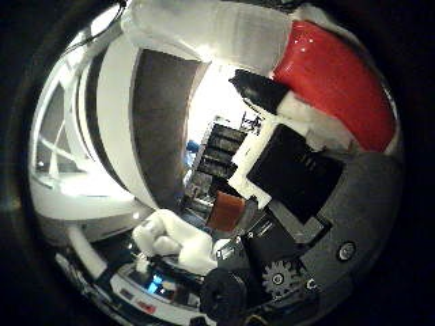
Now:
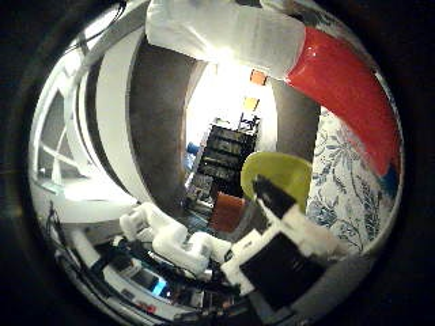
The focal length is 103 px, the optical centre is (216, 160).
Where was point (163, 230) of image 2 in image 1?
[191, 243]
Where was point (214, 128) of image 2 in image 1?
[215, 126]
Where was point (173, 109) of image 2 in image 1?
[175, 107]
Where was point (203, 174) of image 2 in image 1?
[203, 173]
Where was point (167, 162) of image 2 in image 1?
[168, 160]
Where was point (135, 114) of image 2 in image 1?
[137, 112]
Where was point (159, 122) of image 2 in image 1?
[162, 120]
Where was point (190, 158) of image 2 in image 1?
[190, 156]
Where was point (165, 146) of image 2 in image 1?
[166, 144]
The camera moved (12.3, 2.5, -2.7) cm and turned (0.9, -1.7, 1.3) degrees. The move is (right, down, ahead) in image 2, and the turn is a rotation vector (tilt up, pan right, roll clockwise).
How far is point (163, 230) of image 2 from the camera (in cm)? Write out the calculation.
In image 1: (191, 243)
Lens distortion: too large to triangulate
Depth ≈ 30.1 cm
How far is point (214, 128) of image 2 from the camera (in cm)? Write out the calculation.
In image 1: (215, 126)
Lens distortion: small
Without the rotation = (215, 126) rotated by (-0.9, 1.7, -1.3) degrees = (217, 128)
Disparity in x = 217 - 214 = 3 px, too small to triangulate
Depth ≈ 377.3 cm
